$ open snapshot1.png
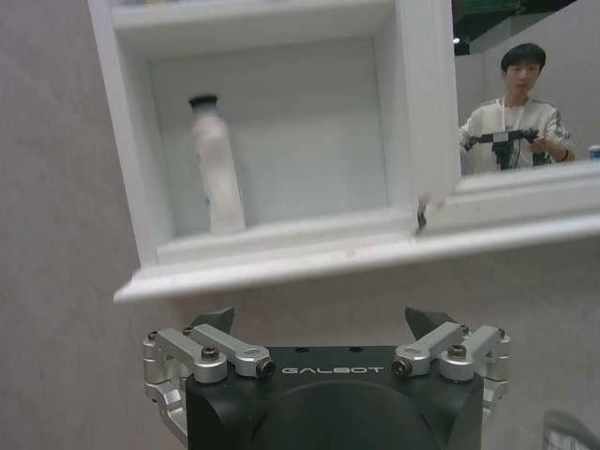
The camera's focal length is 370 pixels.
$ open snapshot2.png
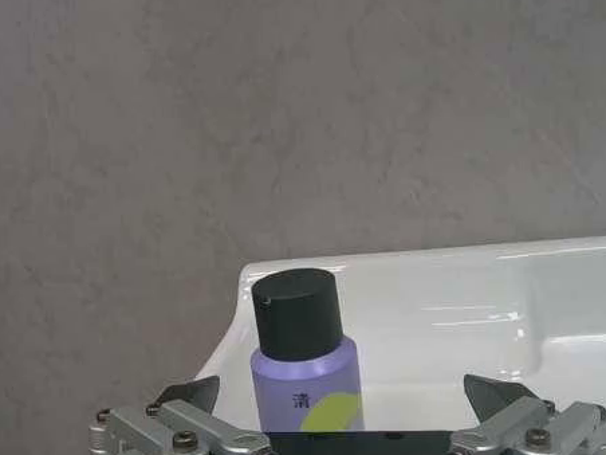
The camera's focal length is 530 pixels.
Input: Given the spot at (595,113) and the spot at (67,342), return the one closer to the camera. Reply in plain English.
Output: Weighing the spot at (595,113) against the spot at (67,342) for camera distance, the nearer is the spot at (595,113).
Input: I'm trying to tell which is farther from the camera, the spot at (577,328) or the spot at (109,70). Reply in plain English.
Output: In this photo, of the spot at (577,328) and the spot at (109,70), the more distant one is the spot at (109,70).
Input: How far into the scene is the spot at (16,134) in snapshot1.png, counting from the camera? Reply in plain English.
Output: As far as I can tell, the spot at (16,134) in snapshot1.png is 48.4 cm from the camera.
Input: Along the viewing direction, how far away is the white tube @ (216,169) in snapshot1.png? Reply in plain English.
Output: The estimated depth of the white tube @ (216,169) in snapshot1.png from the camera is 43.9 cm.
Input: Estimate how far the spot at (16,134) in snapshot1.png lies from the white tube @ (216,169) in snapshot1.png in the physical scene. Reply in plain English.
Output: As the crow flies, the white tube @ (216,169) in snapshot1.png to the spot at (16,134) in snapshot1.png is 28.6 cm.
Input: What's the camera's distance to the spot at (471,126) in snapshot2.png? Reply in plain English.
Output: Relative to the camera, the spot at (471,126) in snapshot2.png sits at a depth of 38.9 cm.
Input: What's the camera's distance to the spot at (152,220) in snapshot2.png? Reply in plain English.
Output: As far as I can tell, the spot at (152,220) in snapshot2.png is 45.9 cm from the camera.
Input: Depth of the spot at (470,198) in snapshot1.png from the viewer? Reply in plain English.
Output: Seen from the camera, the spot at (470,198) in snapshot1.png lies at a depth of 41.7 cm.
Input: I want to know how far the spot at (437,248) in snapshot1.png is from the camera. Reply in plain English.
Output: From the lens, the spot at (437,248) in snapshot1.png is about 41.2 cm away.
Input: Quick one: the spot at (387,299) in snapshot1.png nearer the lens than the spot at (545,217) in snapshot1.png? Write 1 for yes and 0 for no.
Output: 0
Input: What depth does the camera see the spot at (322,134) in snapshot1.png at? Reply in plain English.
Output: The depth of the spot at (322,134) in snapshot1.png is 50.1 cm.
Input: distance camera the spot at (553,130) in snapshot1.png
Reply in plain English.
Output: The spot at (553,130) in snapshot1.png lies at roughly 49.5 cm from the camera.
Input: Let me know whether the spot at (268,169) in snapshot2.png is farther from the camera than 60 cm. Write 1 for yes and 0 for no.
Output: 0
